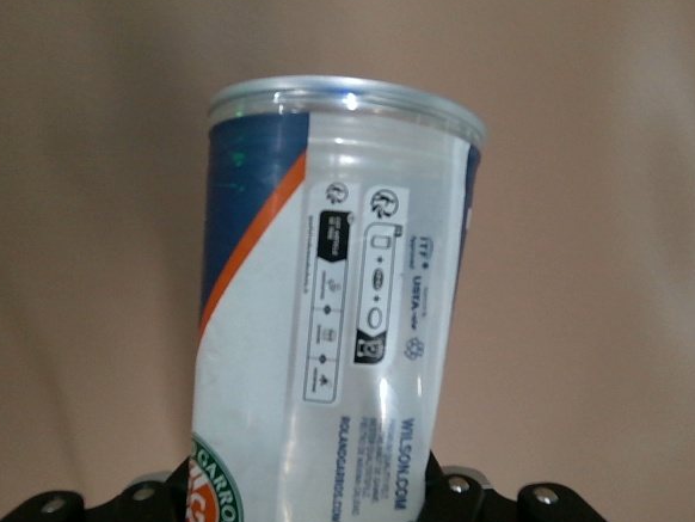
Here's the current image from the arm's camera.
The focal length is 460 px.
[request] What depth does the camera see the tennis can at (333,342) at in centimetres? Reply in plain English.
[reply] The estimated depth of the tennis can at (333,342) from the camera is 9.9 centimetres.
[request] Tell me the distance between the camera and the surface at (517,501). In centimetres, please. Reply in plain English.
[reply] The depth of the surface at (517,501) is 10.5 centimetres.
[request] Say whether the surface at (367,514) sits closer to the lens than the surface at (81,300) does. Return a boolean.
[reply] True
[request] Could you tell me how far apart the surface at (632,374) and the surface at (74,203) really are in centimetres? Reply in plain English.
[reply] Straight-line distance, the surface at (632,374) to the surface at (74,203): 36.3 centimetres.
